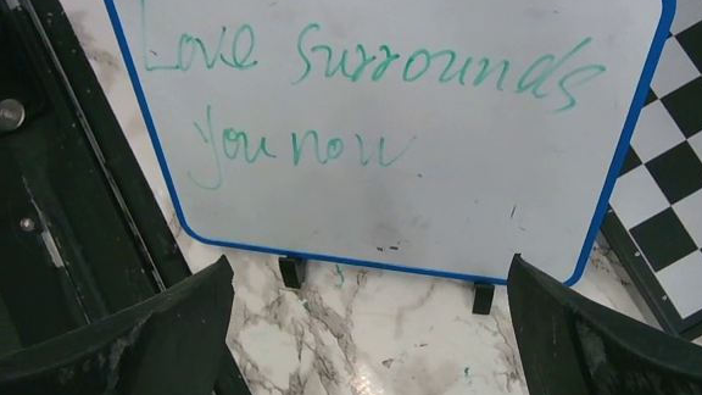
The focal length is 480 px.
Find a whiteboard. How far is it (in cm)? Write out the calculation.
Location: (404, 112)
Opposite edges: (141, 103), (633, 127)
Apparent size = √((633 − 141)² + (127 − 103)²) = 493 px
Real size ≈ 29.7 cm
Distance = focal length × real size ÷ apparent size = 480 × 29.7 ÷ 493 = 28.9 cm
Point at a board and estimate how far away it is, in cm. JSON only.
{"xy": [691, 224], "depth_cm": 33.8}
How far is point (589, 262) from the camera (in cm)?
36.2
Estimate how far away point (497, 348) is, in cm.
36.4
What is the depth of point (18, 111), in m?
0.42
